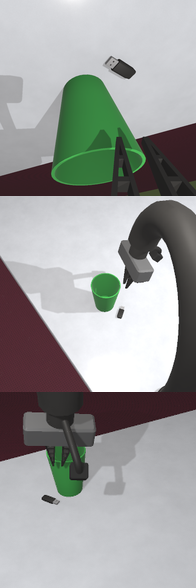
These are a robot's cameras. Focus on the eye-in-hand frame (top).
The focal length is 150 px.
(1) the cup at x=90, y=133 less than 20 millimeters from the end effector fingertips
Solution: no
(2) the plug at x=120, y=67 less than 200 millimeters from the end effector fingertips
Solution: yes
